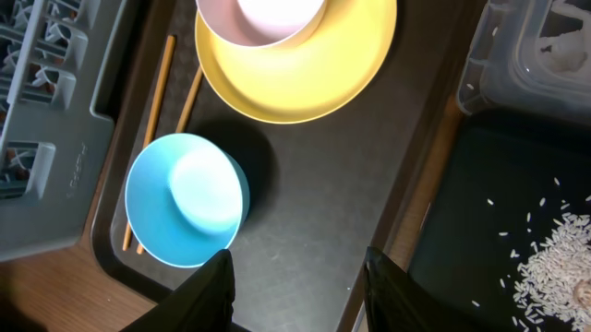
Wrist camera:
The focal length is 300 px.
How far do the fingertips need to slide left or right to match up with the dish rack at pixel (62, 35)? Give it in inches.
left by 8.2 in
Camera view: the round yellow plate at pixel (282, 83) left or right of the gripper?
left
Must the jaws be moved left so they line up with the black tray at pixel (329, 166)? Yes or no?
no
I need the approach-axis distance from the fingertips to the black tray at pixel (329, 166). Give it in inches.
roughly 7.2 in
Going 20 in along the direction the fingers point: short of the dish rack still? Yes or no?
no
I want to know how far the round yellow plate is from the camera. Give it in inches.
roughly 11.2 in
